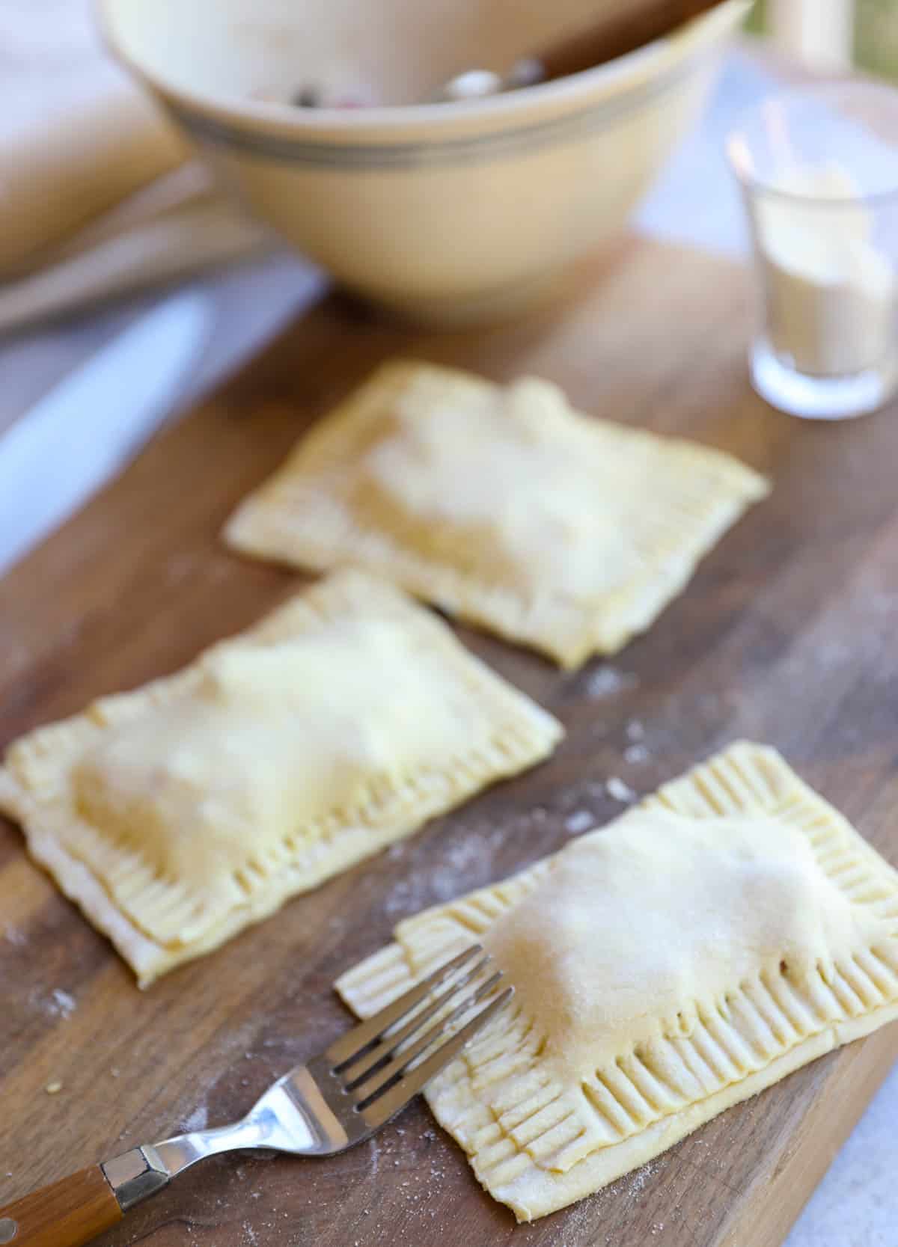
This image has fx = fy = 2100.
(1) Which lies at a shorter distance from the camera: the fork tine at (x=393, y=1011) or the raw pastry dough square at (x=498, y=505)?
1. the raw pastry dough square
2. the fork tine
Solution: 2
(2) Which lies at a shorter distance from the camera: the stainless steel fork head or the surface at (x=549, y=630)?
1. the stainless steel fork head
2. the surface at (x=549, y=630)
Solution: 1
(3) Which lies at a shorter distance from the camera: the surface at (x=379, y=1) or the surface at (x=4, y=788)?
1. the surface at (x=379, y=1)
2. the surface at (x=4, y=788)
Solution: 2
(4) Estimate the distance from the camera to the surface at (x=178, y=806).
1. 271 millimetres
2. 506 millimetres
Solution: 2
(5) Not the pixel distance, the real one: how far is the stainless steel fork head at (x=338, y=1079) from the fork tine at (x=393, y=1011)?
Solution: 19 millimetres
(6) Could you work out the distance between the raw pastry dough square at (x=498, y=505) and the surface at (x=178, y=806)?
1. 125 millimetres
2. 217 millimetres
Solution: 1
